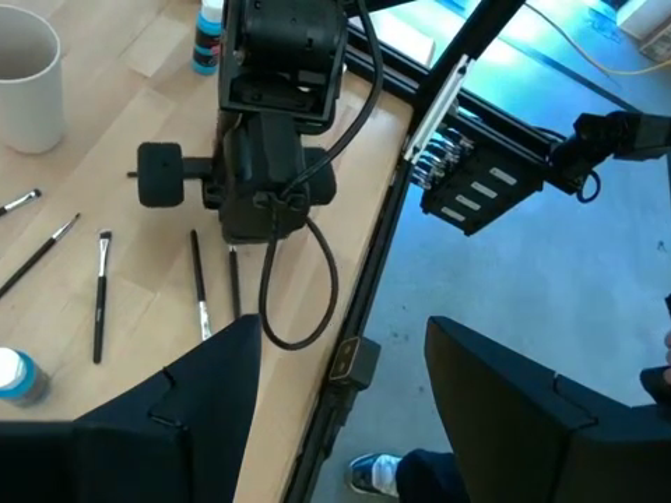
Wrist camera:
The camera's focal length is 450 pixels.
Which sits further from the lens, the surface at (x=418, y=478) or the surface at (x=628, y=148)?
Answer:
The surface at (x=418, y=478).
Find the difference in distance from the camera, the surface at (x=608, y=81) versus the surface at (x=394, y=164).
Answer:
2103 millimeters.
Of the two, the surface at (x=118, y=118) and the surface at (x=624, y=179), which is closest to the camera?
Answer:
The surface at (x=118, y=118).
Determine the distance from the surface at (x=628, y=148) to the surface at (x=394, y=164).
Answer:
315 millimeters.
